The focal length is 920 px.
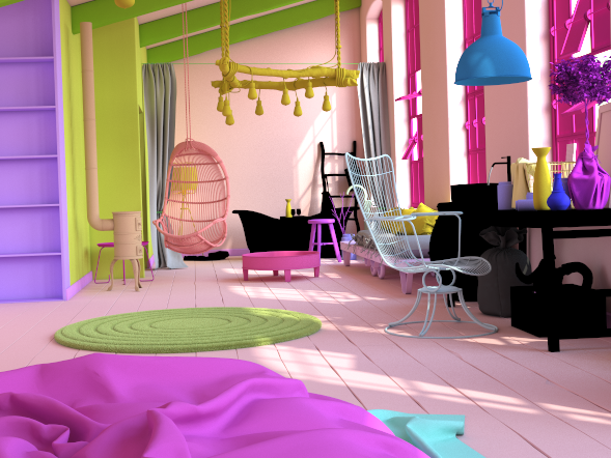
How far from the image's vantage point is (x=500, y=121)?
814 cm

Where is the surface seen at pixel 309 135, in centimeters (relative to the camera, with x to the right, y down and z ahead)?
(6, -148, 1448)

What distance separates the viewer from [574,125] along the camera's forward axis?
23.3 ft

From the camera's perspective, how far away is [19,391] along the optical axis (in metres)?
2.69

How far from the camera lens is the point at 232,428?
2.36 meters

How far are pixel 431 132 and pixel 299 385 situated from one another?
7921mm

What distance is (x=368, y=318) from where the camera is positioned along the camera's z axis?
22.9ft

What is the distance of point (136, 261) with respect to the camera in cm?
950

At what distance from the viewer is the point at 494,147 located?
8329mm

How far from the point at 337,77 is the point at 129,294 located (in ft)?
10.4

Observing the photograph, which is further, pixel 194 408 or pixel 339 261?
pixel 339 261

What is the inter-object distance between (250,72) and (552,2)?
327cm

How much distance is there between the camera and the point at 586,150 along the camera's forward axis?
5614 millimetres

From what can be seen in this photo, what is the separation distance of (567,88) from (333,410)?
3.54 metres

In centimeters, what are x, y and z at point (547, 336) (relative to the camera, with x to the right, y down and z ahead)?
(153, 68, 592)

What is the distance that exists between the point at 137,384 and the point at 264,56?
1202cm

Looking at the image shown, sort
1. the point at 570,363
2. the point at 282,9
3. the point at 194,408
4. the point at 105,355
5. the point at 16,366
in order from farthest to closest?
the point at 282,9
the point at 16,366
the point at 570,363
the point at 105,355
the point at 194,408

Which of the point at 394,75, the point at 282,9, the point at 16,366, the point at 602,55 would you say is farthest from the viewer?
the point at 602,55

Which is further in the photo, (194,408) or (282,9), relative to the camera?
(282,9)

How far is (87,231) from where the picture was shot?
1073 cm

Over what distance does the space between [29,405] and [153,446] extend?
0.65m

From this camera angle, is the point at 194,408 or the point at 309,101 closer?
the point at 194,408

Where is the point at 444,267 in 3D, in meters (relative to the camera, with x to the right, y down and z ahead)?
(0.92, 0.26, 6.18)
